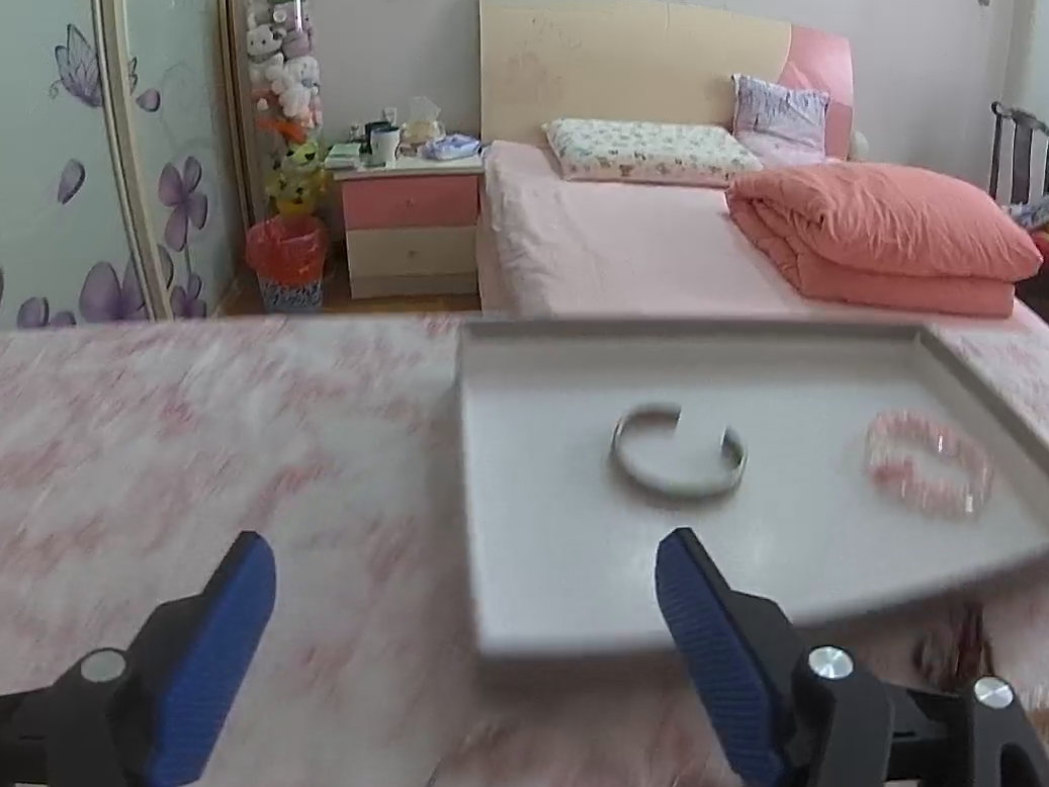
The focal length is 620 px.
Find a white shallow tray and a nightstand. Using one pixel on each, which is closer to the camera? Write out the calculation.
White shallow tray: at (561, 538), depth ≈ 25.1 cm
Nightstand: at (410, 214), depth ≈ 192.4 cm
Compare the depths: 25.1 < 192.4
Answer: white shallow tray
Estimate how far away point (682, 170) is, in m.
1.703
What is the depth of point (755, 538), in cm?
24.5
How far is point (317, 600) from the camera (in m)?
0.225
